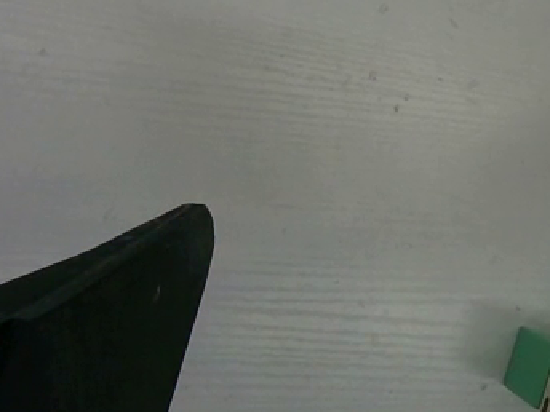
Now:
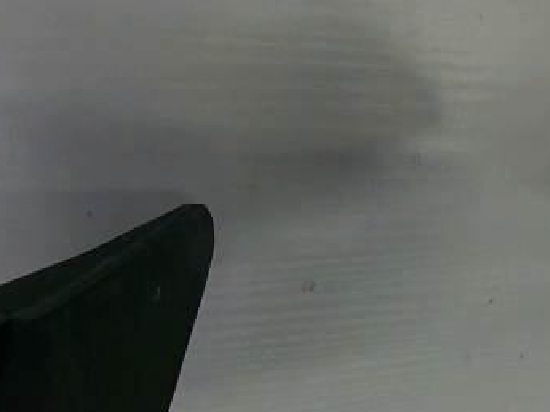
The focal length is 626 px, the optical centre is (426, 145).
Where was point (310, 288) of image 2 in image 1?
out of view
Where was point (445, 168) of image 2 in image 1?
[395, 345]
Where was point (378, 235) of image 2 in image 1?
[351, 391]
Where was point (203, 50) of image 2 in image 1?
[249, 269]
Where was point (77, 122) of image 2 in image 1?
hidden
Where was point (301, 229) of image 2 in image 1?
[300, 384]
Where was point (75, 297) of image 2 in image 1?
on the gripper
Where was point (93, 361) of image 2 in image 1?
on the gripper
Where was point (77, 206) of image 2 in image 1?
hidden
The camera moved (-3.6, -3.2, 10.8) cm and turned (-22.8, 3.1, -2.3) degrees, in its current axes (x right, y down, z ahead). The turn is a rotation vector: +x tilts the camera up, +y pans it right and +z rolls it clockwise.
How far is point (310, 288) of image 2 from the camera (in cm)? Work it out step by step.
In image 1: out of view, so can't triangulate
Estimated depth ~ 17.2 cm
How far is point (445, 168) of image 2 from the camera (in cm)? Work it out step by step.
In image 1: (395, 345)
Lens distortion: small
With the camera's turn undone = (395, 345) rotated by (22.8, -3.1, 2.3) degrees = (360, 88)
Shift in x = 360 - 445 = -85 px
Pixels from centre = 360 - 426 = -66 px
Depth = (focal length * move right - pixels from centre * move ahead) / shift = (626 * (-3.6) - (-66) * 10.8) / (-85) = (-2253.6 - (-712.8)) / (-85) = -1540.8 / (-85) = 18.1 cm
